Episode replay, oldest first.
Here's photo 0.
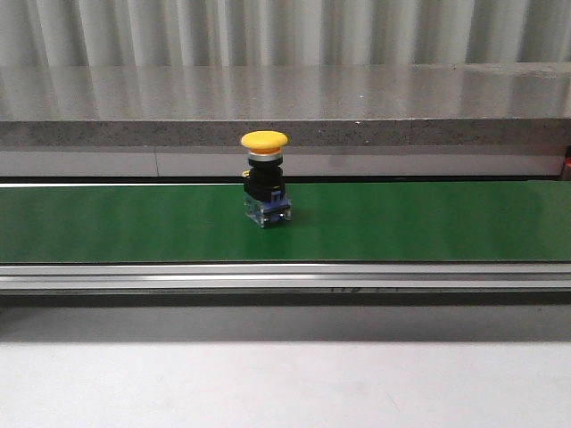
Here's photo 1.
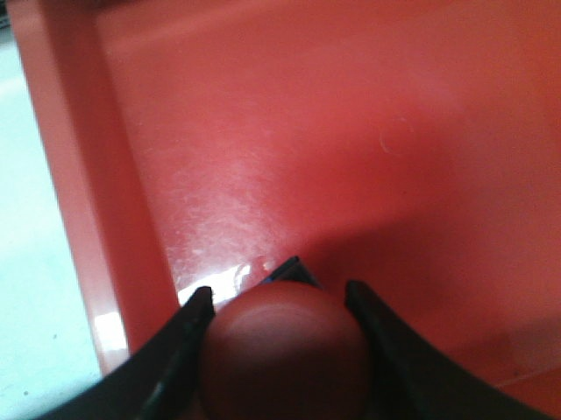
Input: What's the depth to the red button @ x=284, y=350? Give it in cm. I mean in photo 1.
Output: 8.6 cm
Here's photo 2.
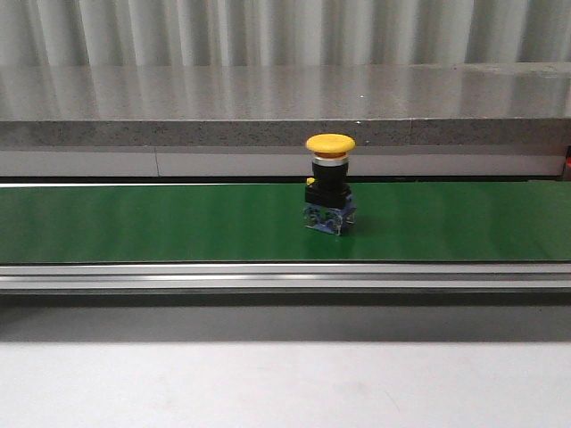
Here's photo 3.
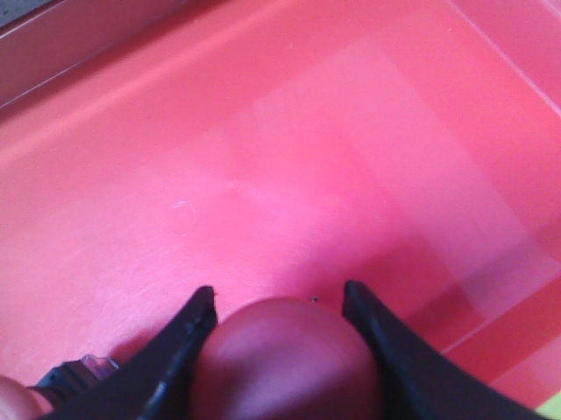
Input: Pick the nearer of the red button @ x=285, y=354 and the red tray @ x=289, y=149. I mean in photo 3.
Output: The red button
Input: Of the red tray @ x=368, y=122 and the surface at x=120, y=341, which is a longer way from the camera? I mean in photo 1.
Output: The red tray @ x=368, y=122
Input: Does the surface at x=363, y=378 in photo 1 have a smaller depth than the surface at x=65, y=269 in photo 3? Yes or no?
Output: Yes
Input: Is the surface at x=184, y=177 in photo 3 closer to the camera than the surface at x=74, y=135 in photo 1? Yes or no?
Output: No
